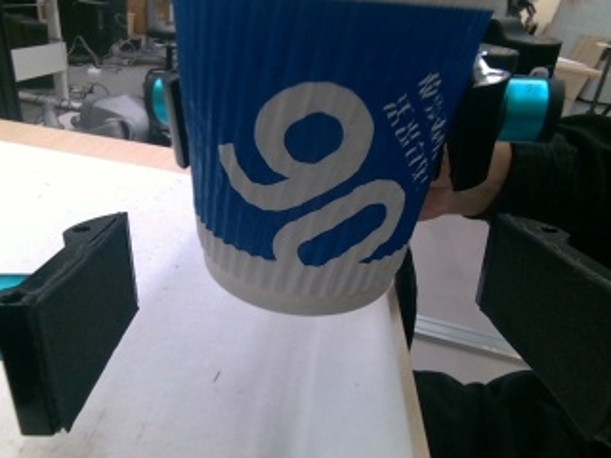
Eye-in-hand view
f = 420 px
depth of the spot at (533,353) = 4.2 in
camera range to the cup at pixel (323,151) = 2.5 in
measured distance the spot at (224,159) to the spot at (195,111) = 0.4 in
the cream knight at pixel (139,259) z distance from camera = cream knight not visible
